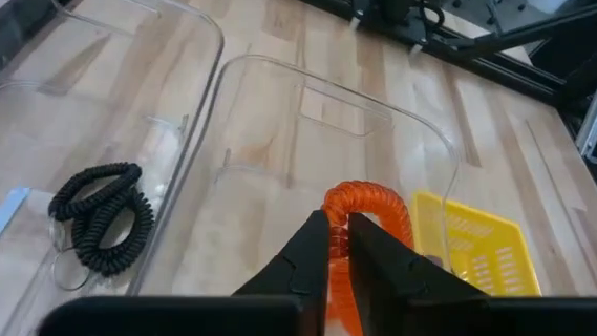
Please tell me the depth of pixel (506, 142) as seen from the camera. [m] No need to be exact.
0.48 metres
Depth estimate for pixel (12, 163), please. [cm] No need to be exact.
24 centimetres
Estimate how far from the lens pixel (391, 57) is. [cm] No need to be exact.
49 centimetres
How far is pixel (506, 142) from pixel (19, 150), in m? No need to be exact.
0.55 metres
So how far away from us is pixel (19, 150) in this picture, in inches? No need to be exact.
10 inches
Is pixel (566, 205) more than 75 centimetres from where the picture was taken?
no
